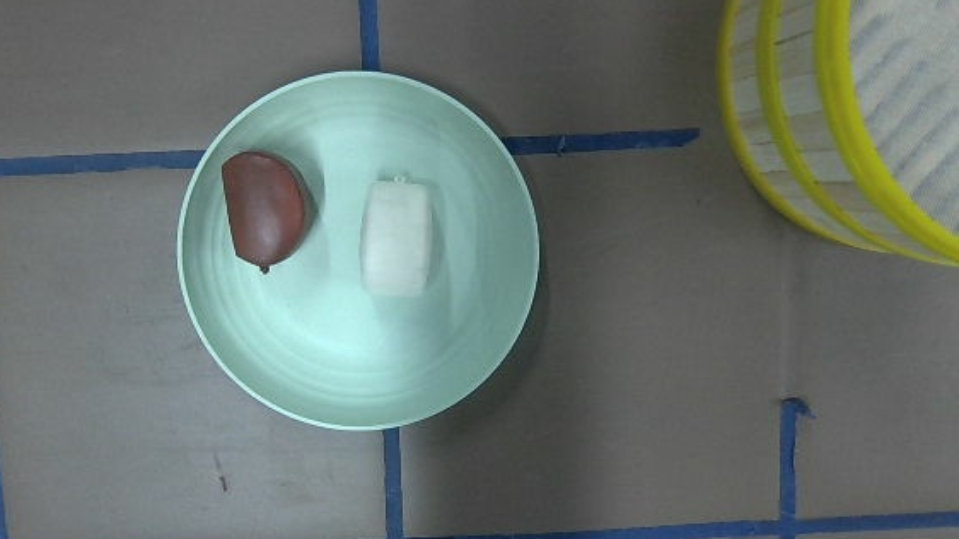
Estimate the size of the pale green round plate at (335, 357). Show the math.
True size ≈ 20.0 cm
Opposite edges: (178, 250), (538, 250)
Size in pixels = 538 - 178 = 360 px
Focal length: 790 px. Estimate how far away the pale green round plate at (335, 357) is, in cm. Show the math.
Distance = focal length · true size / size in pixels = 790 · 20.0 / 360 = 43.9 cm
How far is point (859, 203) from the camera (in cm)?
35.5
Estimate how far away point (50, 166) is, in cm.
45.6
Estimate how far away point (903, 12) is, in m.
0.364
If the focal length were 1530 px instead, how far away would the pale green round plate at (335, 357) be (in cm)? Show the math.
Distance = focal length · true size / size in pixels = 1530 · 20.0 / 360 = 85.0 cm
